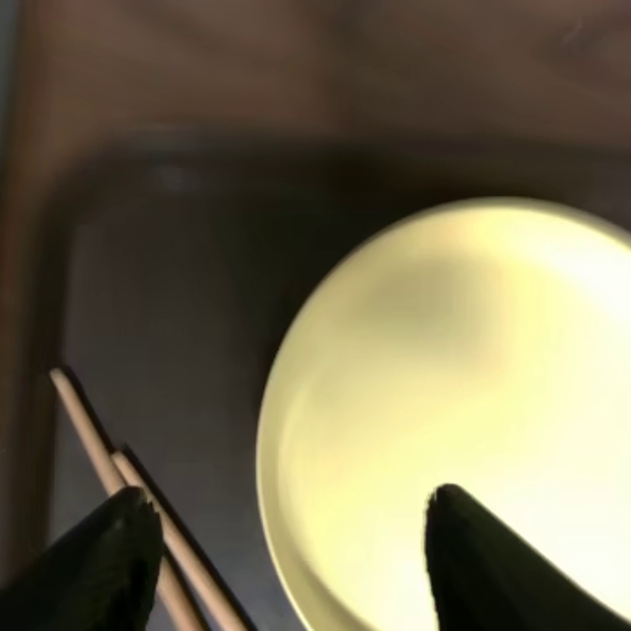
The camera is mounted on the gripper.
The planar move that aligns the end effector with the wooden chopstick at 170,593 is 0.039 meters left and 0.102 meters down.
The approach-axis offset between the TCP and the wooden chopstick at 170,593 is 0.065 meters.
